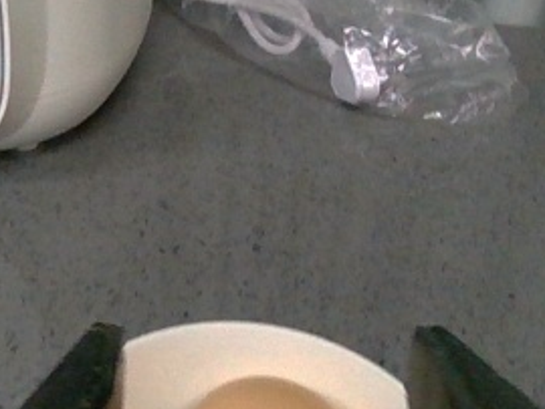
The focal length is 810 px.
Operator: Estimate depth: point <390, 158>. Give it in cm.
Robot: 43.3
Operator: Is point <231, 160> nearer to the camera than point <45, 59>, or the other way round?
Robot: point <45, 59>
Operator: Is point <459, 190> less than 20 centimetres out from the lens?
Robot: nope
